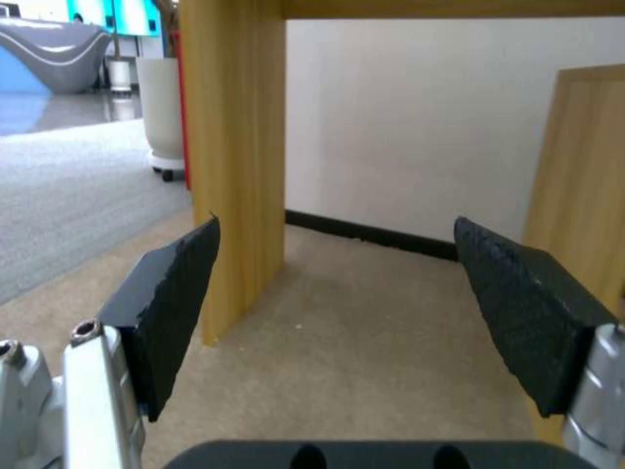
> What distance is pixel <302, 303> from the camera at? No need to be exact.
That's 93 cm.
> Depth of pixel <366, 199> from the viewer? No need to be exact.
Its depth is about 124 cm.
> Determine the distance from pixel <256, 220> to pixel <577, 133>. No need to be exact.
The distance is about 72 cm.
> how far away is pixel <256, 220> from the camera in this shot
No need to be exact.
It's about 88 cm away.
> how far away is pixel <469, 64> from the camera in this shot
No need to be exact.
Roughly 102 cm from the viewpoint.
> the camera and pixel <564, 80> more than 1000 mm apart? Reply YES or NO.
NO
